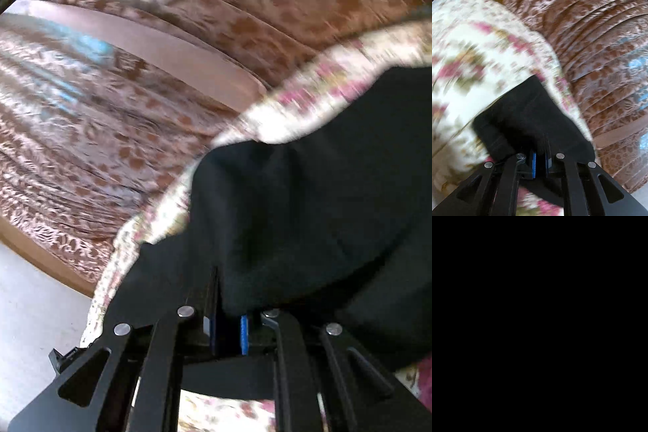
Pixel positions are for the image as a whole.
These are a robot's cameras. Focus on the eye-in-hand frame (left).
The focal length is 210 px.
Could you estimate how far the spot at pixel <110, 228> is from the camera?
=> 80.6 cm
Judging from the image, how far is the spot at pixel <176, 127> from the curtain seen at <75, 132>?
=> 31.9 cm
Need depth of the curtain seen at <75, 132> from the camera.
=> 47.3 cm
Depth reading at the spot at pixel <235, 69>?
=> 36.4 cm
